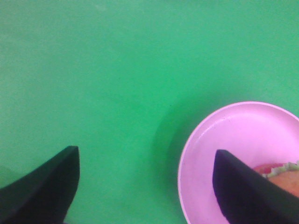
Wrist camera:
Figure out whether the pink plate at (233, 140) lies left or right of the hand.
right
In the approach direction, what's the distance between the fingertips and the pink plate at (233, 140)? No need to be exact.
about 175 mm
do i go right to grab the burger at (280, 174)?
yes
